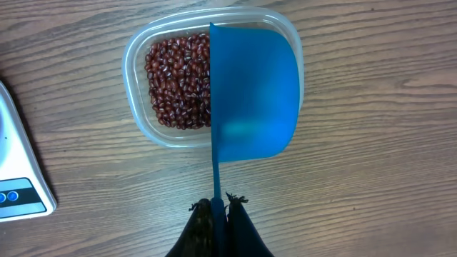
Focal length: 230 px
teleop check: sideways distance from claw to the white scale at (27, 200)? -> left: 9.7in
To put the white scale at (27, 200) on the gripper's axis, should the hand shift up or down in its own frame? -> down
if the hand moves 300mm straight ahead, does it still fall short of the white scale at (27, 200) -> no
